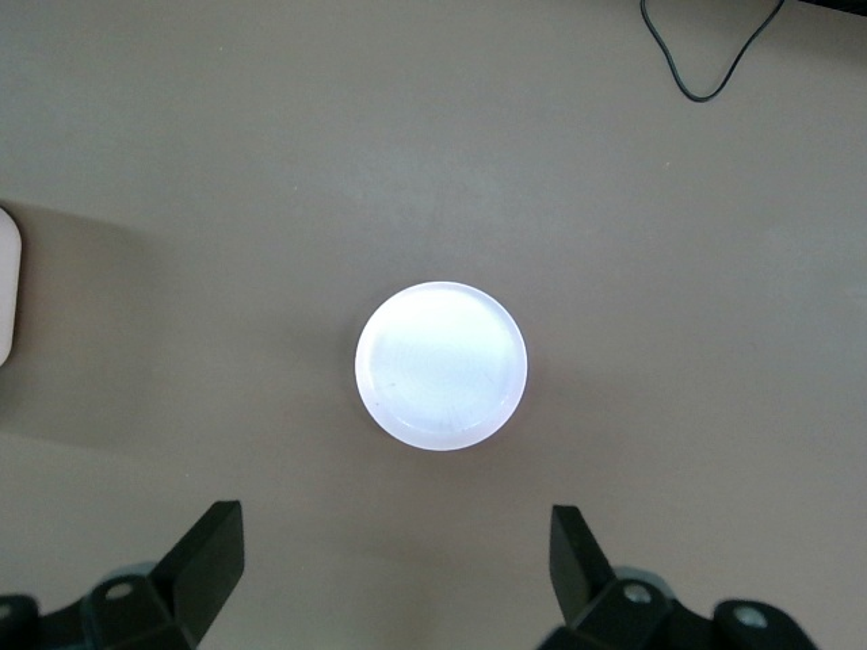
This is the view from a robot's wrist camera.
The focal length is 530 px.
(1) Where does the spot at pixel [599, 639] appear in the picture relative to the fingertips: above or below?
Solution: The spot at pixel [599, 639] appears below the fingertips in the picture.
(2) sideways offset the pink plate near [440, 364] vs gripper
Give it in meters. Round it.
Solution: Taken left-right from the claw, the pink plate near [440, 364] is located 0.02 m right.
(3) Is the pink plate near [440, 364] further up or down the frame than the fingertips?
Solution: The pink plate near [440, 364] is further up in the frame.
